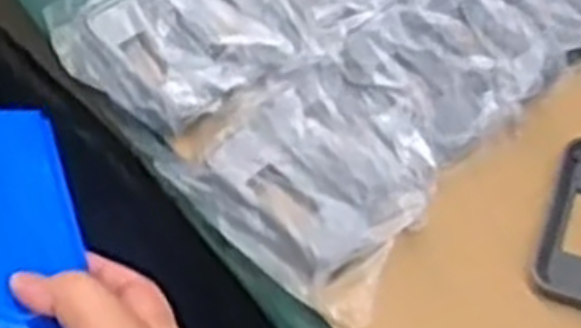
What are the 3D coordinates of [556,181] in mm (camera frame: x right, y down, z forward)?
(111, 7, 488)

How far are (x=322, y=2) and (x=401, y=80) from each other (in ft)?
0.179

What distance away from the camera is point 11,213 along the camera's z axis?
49.6cm

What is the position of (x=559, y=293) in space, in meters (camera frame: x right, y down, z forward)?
(0.105, 0.050, 0.452)

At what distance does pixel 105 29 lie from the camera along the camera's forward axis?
20.51 inches

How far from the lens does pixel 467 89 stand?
501mm

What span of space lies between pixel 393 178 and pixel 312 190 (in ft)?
0.109

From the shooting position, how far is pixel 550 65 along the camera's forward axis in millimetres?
506

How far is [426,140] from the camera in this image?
481mm

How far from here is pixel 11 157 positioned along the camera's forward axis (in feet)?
1.693

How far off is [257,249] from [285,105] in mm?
66

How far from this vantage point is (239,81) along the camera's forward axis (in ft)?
1.627

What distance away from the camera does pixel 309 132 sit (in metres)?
0.486

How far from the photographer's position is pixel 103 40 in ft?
1.701

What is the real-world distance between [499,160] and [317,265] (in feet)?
0.327

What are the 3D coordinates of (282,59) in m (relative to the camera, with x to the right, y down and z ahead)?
(-0.003, -0.045, 0.507)

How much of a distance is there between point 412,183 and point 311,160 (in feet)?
0.144

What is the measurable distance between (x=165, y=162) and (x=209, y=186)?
2.3 centimetres
